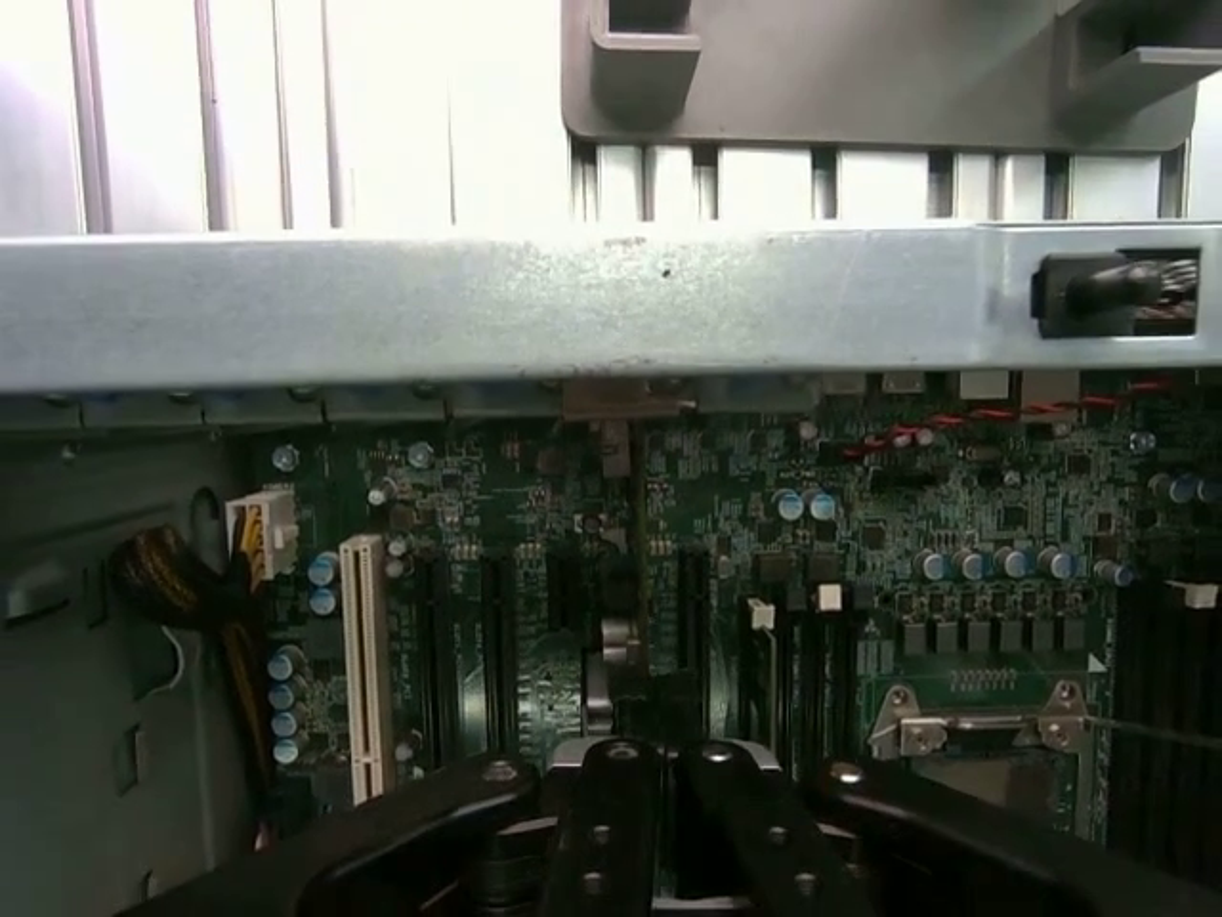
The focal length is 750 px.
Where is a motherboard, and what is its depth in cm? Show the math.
Location: (884, 572)
Endpoints: (268, 606), (1116, 606)
Apparent size = 1116 - 268 = 848 px
True size ≈ 27.3 cm
Distance = focal length · true size / apparent size = 750 · 27.3 / 848 = 24.1 cm
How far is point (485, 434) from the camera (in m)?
0.23
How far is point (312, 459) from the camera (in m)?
0.23
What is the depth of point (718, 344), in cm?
8.3
